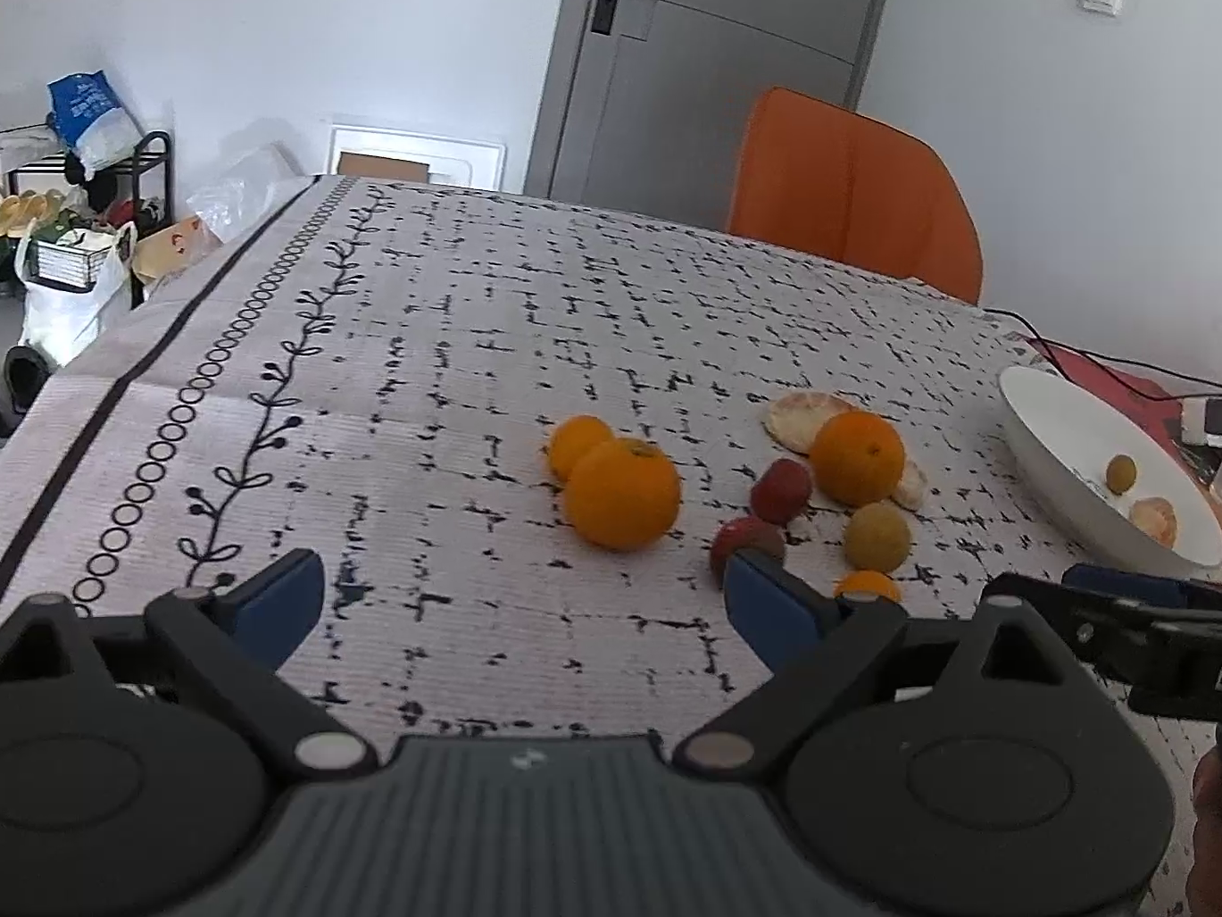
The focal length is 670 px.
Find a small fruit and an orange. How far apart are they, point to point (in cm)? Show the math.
Small fruit: pixel (877, 534), depth ≈ 22.2 cm
Orange: pixel (624, 489), depth ≈ 20.7 cm
Offset in the image plane ≈ 10.4 cm
Depth offset = 22.2 − 20.7 = 1.5 cm
Straight-line distance = √(offset in the image plane² + depth offset²) = √(10.4² + 1.5²) = 10.5 cm
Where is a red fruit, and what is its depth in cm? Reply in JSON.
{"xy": [748, 526], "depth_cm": 20.7}
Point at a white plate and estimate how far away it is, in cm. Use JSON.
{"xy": [1060, 433], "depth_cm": 35.4}
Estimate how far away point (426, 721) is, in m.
0.149
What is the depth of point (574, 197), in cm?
174.4
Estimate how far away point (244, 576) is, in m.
0.175
